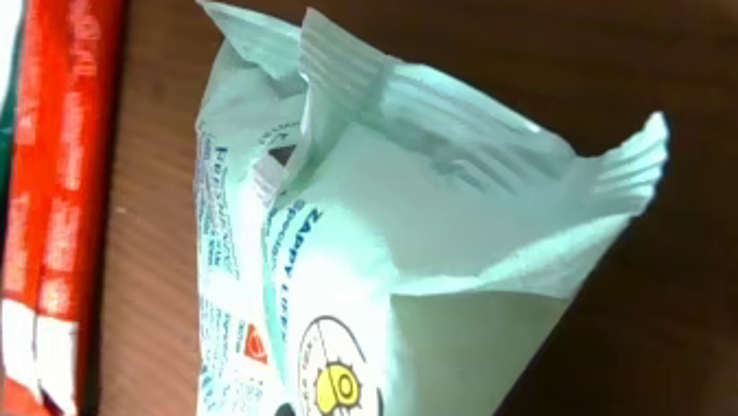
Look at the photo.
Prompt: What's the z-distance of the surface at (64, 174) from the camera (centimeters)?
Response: I'd estimate 16.9cm.

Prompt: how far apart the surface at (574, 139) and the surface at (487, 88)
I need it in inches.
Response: That's roughly 0.6in.

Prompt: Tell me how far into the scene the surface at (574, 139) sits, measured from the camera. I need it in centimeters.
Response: Somewhere near 10.0cm.

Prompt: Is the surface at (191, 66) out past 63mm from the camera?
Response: yes

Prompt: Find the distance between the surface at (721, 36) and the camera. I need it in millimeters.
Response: It's roughly 89mm from the lens.

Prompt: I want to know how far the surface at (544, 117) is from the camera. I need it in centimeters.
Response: Around 10.3cm.

